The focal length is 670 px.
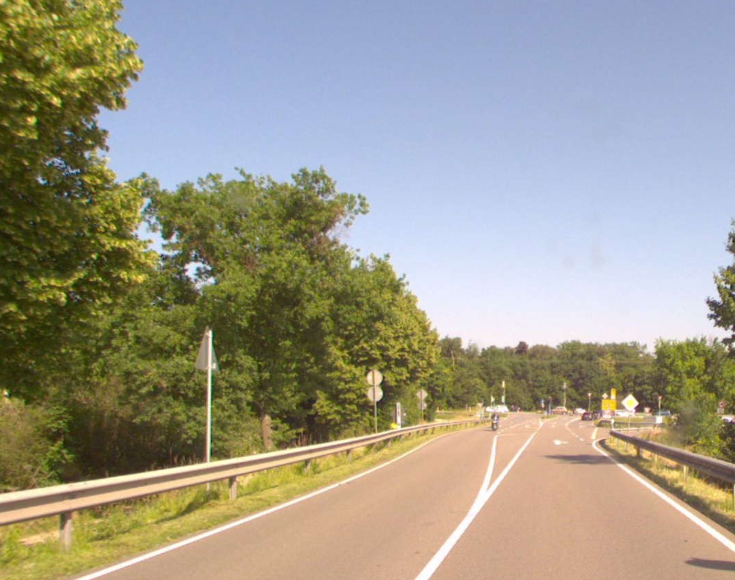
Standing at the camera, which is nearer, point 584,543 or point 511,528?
point 584,543

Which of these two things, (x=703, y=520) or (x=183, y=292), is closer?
(x=703, y=520)

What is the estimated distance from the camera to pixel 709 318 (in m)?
16.7

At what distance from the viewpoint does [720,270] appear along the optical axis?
15.4 metres

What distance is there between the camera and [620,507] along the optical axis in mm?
9787

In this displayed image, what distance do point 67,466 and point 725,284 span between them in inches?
862

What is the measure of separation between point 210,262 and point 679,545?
51.2 feet

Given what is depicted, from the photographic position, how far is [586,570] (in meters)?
5.86

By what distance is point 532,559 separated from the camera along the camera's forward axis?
20.9 ft

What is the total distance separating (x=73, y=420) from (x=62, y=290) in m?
17.0

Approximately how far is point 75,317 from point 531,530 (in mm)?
7783

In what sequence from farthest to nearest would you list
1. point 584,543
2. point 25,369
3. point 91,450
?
1. point 91,450
2. point 25,369
3. point 584,543

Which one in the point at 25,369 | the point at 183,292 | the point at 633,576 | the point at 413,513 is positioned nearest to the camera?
the point at 633,576

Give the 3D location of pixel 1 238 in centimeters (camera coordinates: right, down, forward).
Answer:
(-438, -51, 1025)

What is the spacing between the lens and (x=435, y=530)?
851 cm

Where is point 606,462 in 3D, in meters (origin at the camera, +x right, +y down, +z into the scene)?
(7.23, 5.07, 18.92)

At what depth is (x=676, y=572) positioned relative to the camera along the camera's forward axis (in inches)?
213

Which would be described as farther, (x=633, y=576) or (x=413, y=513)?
(x=413, y=513)

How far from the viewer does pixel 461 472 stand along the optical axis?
17.1 metres

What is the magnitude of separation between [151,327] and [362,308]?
236 inches

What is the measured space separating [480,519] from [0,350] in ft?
25.1

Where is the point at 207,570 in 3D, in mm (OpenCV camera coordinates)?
(-1567, 2812, 7053)

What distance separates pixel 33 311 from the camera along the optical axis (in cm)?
1038
